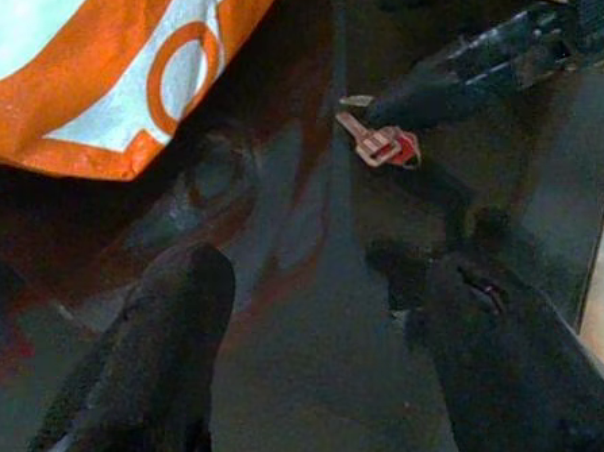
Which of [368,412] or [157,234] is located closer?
[368,412]

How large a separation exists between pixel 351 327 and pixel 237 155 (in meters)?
0.11

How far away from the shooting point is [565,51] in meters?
0.19

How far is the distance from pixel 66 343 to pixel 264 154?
13.4 centimetres

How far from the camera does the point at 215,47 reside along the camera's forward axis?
0.30 m

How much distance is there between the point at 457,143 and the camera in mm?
287

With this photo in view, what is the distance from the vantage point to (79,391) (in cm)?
6.4

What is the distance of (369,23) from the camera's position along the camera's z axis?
35.4 centimetres

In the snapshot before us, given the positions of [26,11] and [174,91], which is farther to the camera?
[174,91]

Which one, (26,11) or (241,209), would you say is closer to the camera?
(26,11)

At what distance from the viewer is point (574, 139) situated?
11.26 inches

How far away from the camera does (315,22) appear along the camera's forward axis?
1.166 feet

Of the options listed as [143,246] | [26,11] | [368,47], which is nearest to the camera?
[26,11]

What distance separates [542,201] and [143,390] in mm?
246

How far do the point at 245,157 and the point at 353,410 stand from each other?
0.14 meters

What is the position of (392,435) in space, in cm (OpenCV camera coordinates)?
(3.4, 8.0, 21.2)

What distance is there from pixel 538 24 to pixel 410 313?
122 millimetres

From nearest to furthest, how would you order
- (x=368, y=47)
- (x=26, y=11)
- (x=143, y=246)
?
(x=26, y=11), (x=143, y=246), (x=368, y=47)

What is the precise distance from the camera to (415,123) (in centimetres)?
25.2

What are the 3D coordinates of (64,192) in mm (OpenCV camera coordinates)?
(-127, -18, 285)

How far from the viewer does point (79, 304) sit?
252 millimetres

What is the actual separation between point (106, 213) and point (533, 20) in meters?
0.21

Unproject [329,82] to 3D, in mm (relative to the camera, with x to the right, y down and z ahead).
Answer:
(15, -84, 322)
